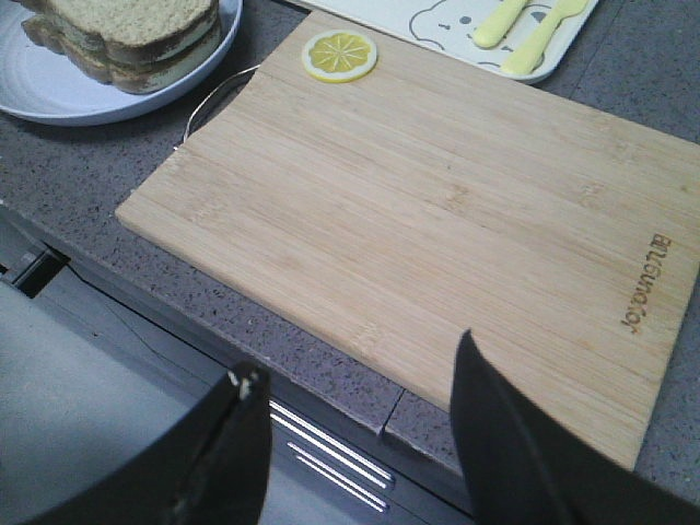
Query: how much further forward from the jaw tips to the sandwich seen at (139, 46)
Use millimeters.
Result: About 310 mm, forward only.
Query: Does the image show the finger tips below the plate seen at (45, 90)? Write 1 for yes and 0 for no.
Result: 1.
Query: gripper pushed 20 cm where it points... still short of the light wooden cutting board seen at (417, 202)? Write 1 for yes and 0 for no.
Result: 1
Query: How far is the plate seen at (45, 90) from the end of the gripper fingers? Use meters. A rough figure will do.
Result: My estimate: 0.43 m.
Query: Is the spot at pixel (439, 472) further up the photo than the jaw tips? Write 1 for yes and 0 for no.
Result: 0.
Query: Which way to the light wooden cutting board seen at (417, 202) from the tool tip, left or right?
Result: Right.
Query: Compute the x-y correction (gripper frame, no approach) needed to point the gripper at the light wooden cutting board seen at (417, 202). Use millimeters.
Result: You'd move 40 mm to the right and 22 mm down.
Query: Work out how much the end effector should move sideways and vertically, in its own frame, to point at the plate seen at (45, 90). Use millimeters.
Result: In the tool frame, pointing the fingers straight at the plate seen at (45, 90) calls for a shift of 244 mm to the left and 38 mm up.
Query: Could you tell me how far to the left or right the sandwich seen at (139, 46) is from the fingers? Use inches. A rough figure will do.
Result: About 6 in to the left.
